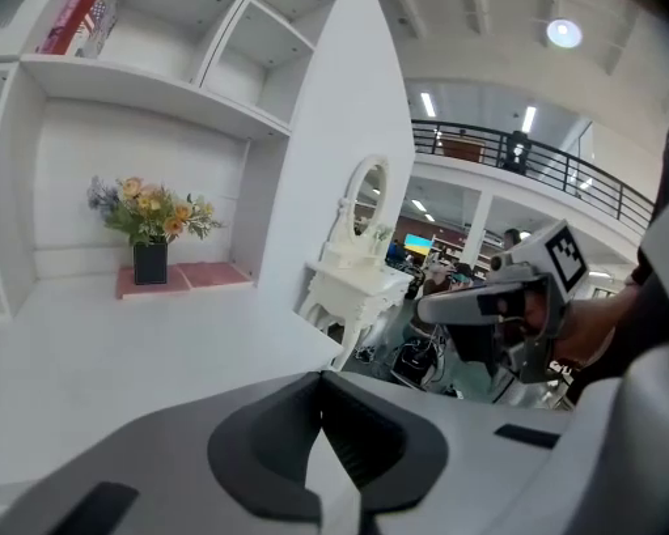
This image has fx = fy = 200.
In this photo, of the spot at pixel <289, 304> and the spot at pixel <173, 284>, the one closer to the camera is the spot at pixel <173, 284>.
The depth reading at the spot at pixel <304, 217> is one hundred five centimetres.
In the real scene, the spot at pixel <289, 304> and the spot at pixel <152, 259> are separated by eighty-six centimetres, point to point.
